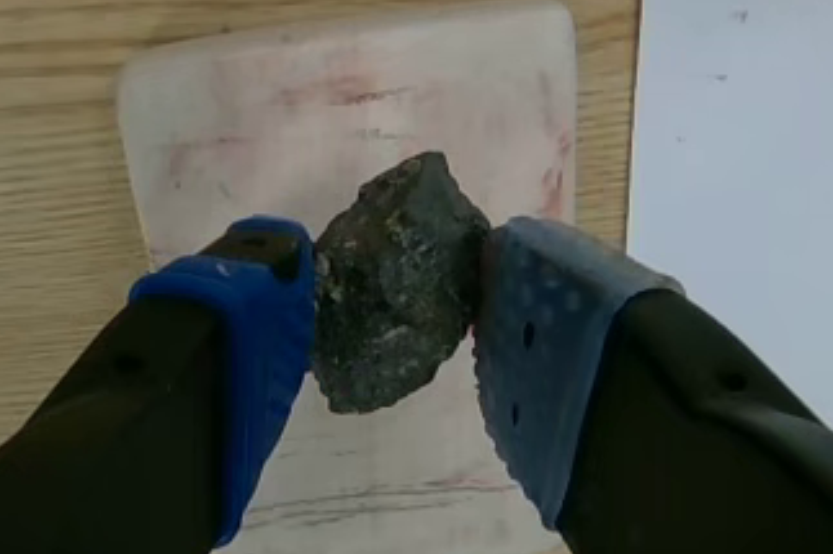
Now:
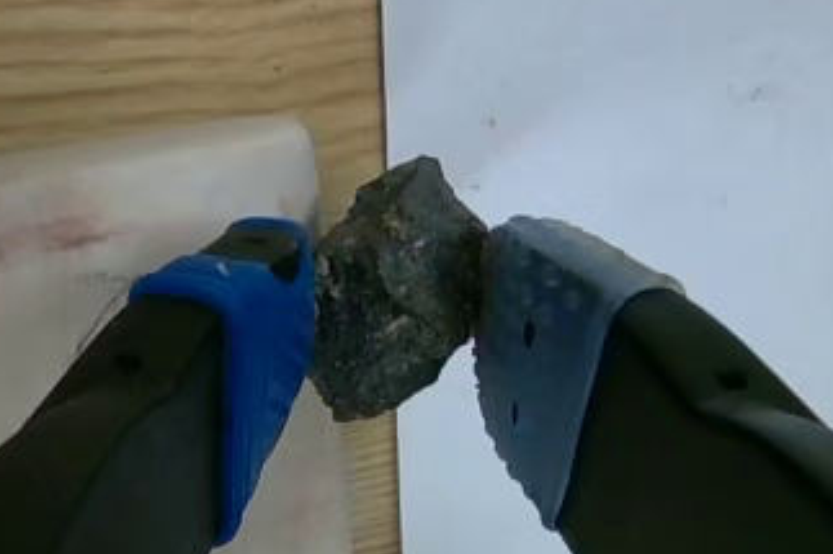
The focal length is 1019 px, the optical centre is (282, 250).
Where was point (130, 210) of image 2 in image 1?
[407, 71]
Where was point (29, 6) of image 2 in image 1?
out of view
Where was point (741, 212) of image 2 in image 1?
out of view
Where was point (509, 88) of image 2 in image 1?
out of view
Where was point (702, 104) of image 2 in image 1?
out of view
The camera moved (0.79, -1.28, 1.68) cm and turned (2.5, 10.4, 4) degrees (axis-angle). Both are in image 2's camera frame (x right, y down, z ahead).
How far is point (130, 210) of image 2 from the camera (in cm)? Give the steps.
In image 1: (407, 71)
Lens distortion: small
With the camera's turn undone = (407, 71) rotated by (-2.5, -10.4, -4) degrees = (210, 116)
Parallax in y = 116 - 210 = -94 px
Pixels from centre = 116 - 250 = -134 px
Depth = (focal length · move down - pixels from centre · move ahead) / parallax = (1019 · (-1.28) - (-134) · 1.68) / (-94) = (-1304.32 - (-225.12)) / (-94) = -1079.2 / (-94) = 11.5 cm
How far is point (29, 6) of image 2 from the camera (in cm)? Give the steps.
In image 1: out of view, so can't triangulate
Estimated depth ≈ 11.4 cm
